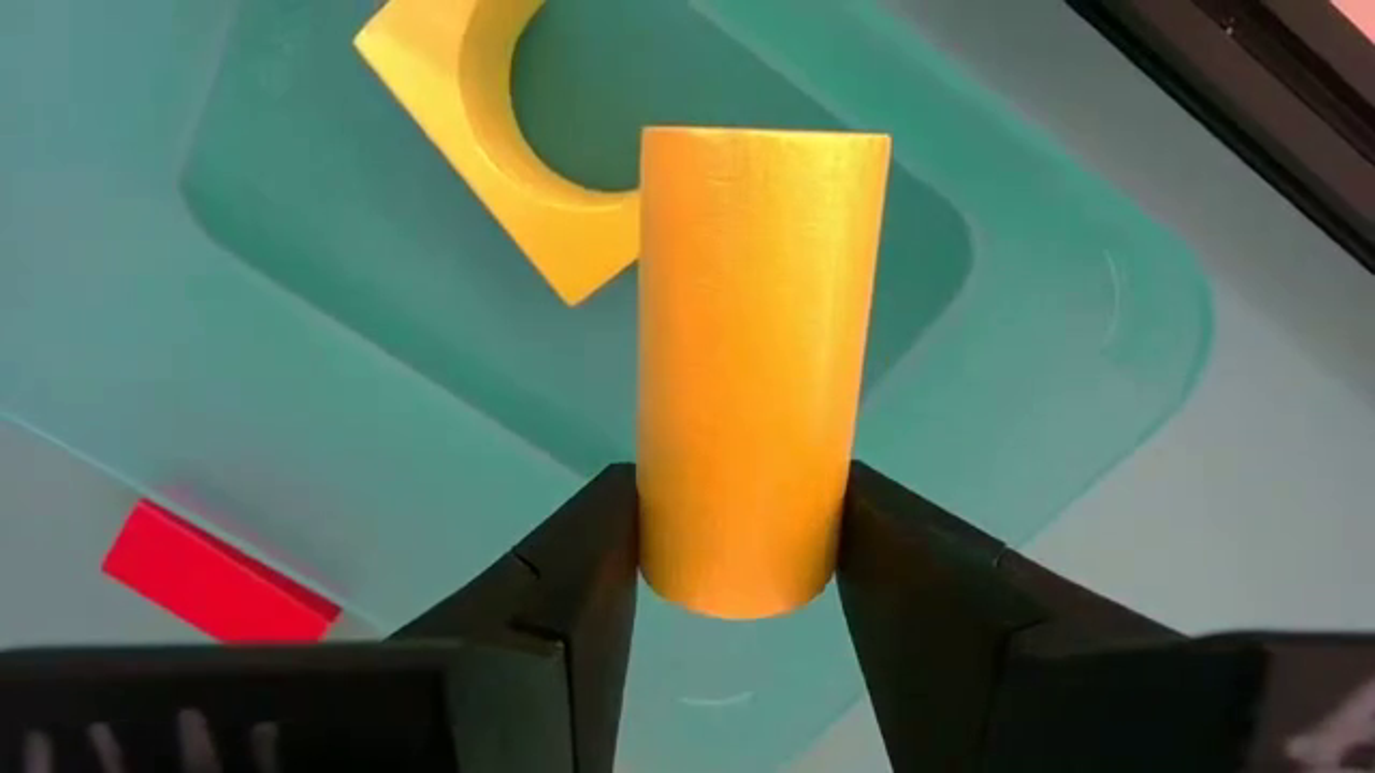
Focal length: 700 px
Could you check if the red block at (187, 572) is to the left or right of the yellow block at (761, 215) in this image?
left
Along the horizontal axis of the image, is the teal bin at (293, 344) left or right of the yellow block at (761, 215)?
left
Based on the image, is the yellow block at (761, 215) less than 40 mm across? Write 1 for yes and 0 for no.
1
Relative to the photo, should the teal bin at (293, 344) be pushed down or up so it arrives at the red block at (187, 572)?
down
For the red block at (187, 572) to reach the yellow block at (761, 215), which depth direction relative to the camera is needed: farther or closer?
closer
Toward the teal bin at (293, 344): does the yellow block at (761, 215) go closer to the camera or farther from the camera?
farther
